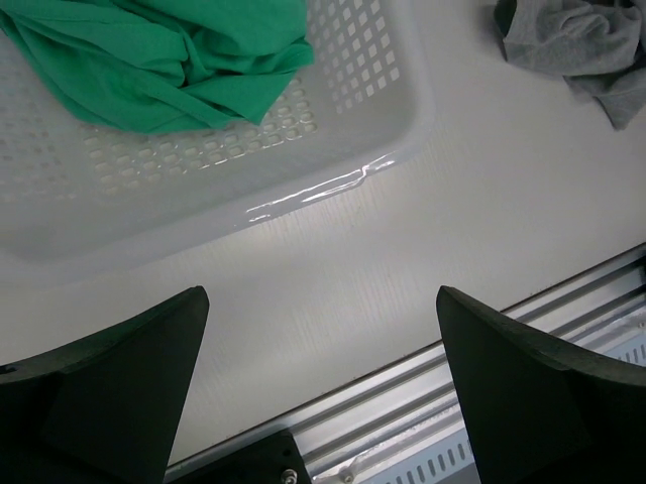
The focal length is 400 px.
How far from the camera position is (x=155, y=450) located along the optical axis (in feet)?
0.346

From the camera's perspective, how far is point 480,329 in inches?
4.24

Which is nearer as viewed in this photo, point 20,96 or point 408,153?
point 408,153

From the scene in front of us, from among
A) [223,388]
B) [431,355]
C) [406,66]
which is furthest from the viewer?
[431,355]

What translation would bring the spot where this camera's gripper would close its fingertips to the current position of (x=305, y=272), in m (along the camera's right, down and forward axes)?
(-0.015, 0.003, 0.182)

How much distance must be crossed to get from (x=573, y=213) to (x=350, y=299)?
0.818 ft

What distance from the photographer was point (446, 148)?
1.173 feet

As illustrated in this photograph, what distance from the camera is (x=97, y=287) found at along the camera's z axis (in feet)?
0.964

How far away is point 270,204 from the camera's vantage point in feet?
0.716

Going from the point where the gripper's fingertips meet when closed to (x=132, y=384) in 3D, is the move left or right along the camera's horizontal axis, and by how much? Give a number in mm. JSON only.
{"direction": "left", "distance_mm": 44}

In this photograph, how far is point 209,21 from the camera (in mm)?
227

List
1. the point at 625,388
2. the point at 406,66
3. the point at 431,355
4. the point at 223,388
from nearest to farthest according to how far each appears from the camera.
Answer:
1. the point at 625,388
2. the point at 406,66
3. the point at 223,388
4. the point at 431,355

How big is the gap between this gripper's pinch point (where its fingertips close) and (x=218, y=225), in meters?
0.089

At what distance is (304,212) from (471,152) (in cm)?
16.7

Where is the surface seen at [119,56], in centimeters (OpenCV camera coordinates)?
(-11.7, -10.9, 22.3)

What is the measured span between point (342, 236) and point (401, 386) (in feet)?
0.486

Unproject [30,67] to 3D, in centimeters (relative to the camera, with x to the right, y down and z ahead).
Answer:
(-19.8, -12.2, 26.3)

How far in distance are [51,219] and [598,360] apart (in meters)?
0.274

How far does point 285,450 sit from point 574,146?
0.398 meters

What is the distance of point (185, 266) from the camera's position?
0.308 m

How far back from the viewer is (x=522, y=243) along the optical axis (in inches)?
15.13

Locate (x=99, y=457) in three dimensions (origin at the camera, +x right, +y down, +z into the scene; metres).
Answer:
(-0.046, 0.043, 0.080)

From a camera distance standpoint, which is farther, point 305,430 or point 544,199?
point 544,199

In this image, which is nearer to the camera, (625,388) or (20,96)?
(625,388)

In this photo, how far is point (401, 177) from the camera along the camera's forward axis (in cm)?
34.8

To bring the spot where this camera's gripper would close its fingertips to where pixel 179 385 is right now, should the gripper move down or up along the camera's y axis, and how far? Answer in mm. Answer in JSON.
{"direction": "down", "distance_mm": 25}

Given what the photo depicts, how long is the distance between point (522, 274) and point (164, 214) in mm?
330
